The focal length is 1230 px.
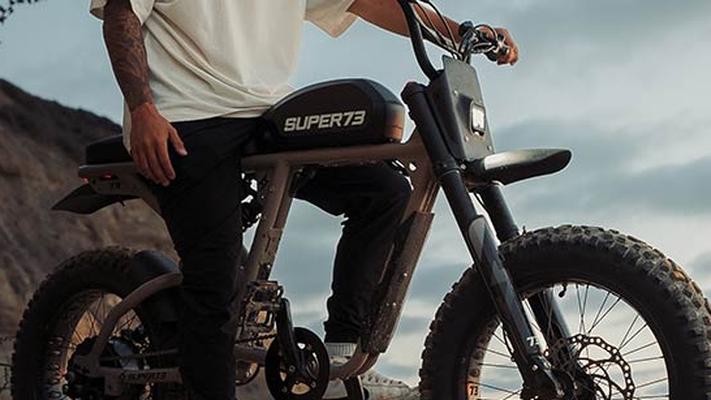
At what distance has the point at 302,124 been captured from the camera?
4129 mm

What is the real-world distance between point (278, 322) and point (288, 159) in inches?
22.2

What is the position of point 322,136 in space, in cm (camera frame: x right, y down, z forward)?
(-11, -21, 409)

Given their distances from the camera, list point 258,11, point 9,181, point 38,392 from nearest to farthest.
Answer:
1. point 258,11
2. point 38,392
3. point 9,181

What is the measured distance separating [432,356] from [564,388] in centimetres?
45

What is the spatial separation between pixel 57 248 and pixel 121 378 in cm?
752

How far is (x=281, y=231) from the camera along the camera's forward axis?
4.31m

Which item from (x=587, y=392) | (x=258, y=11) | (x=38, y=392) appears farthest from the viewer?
(x=38, y=392)

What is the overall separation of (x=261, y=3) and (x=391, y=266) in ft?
3.45

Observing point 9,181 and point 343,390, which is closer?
point 343,390

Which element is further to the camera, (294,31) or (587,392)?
(294,31)

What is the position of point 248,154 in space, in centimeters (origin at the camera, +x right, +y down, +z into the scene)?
(-37, -16, 426)

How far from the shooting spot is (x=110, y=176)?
4.62 metres

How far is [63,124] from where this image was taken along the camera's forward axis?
14026 mm

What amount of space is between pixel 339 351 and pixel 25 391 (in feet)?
5.66

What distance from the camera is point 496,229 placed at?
13.2 ft

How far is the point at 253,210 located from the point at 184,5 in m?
0.76

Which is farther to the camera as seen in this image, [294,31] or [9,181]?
[9,181]

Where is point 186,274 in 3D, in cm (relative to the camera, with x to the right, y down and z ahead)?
(-56, 25, 410)

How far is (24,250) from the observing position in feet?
37.5

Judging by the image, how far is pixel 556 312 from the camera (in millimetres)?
3825

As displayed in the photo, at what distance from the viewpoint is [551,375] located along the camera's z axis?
369 cm

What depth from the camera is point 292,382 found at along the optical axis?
4133 mm
